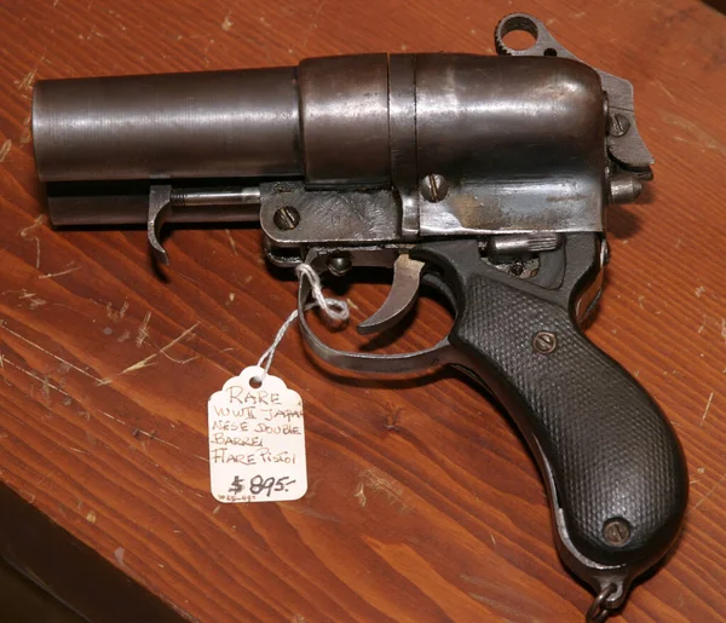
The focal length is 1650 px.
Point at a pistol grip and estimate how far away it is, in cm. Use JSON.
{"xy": [571, 413], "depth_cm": 52.5}
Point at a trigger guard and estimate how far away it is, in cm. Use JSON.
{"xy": [369, 358], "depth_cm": 56.4}
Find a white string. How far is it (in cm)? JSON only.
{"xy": [320, 301], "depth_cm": 56.8}
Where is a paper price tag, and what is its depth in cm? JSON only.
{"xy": [257, 440], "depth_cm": 57.8}
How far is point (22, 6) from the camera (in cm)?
64.1
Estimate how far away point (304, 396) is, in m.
0.584
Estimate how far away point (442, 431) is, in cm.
58.0
